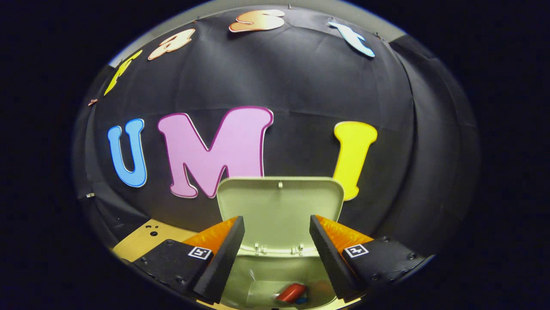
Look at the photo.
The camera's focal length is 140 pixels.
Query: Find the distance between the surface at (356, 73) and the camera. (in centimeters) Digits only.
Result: 30.2
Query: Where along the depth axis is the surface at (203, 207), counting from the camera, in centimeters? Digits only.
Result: 41.5
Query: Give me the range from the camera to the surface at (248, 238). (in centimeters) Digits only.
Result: 21.3
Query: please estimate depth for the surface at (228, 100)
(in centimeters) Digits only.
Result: 31.3
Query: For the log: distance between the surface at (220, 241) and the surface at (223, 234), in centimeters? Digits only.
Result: 1.3
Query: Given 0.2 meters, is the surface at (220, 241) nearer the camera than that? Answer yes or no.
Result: Yes.
